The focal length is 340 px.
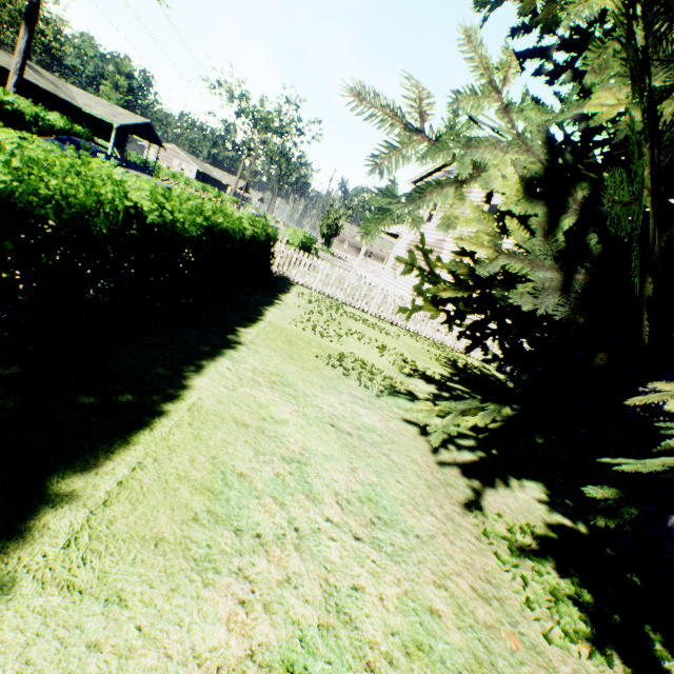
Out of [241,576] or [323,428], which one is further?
[323,428]

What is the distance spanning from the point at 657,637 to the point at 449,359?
8.99 m

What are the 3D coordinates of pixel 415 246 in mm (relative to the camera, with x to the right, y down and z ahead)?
(1453, -1668, 6242)

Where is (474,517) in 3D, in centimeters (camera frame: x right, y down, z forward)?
(152, 200, 374)

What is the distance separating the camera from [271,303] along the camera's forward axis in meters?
8.97

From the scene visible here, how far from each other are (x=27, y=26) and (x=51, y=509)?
96.1 ft

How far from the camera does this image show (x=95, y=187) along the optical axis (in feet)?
10.0

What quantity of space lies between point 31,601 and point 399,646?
2.05 meters

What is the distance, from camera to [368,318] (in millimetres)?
13109

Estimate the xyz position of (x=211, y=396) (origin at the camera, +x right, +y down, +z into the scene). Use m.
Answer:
(-1.43, 0.68, 3.83)

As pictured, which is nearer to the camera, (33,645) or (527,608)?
(33,645)

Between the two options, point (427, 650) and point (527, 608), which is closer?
point (427, 650)

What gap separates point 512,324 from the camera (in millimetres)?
6273

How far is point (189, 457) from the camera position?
285 centimetres

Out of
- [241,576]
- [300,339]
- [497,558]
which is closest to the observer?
[241,576]

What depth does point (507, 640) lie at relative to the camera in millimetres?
2467

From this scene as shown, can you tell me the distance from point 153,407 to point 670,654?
5.24 metres

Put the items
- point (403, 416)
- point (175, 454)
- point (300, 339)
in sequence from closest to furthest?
point (175, 454)
point (403, 416)
point (300, 339)

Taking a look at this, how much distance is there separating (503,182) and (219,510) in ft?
12.7

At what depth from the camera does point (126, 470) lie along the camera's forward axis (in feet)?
8.18

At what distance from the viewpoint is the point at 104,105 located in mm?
42250

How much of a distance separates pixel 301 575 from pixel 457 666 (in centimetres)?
113

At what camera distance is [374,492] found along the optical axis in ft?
11.3
